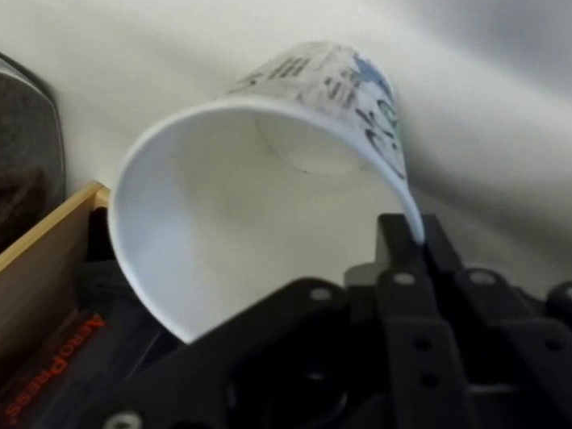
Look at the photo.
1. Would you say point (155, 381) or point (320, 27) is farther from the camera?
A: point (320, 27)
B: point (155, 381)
A
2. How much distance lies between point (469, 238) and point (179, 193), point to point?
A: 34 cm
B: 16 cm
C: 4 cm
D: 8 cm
B
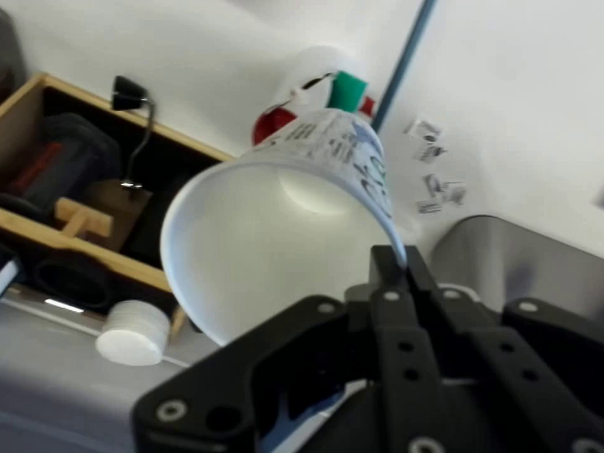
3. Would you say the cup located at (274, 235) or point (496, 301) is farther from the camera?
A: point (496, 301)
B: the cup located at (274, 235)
A
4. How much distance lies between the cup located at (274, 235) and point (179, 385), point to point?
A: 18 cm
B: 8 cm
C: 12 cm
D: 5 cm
C
